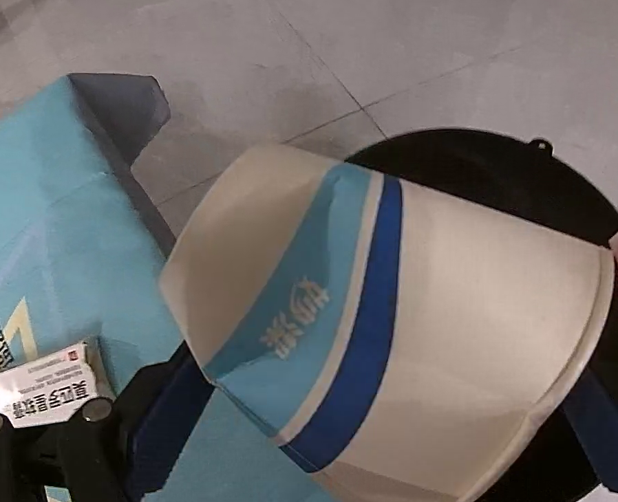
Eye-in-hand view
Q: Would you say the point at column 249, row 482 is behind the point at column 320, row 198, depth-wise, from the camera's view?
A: yes
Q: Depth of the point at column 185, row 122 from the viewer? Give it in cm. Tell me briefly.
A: 70.0 cm from the camera.
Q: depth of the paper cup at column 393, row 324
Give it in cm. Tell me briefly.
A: 8.2 cm from the camera.
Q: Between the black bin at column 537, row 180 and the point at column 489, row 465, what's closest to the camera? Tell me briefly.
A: That's the point at column 489, row 465.
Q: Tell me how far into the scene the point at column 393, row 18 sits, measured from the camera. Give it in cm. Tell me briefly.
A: About 80.9 cm.
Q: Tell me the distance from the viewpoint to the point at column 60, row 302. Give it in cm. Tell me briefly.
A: Looks like 23.5 cm.
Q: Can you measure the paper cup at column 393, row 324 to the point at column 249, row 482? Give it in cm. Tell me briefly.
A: I'd say 16.5 cm.
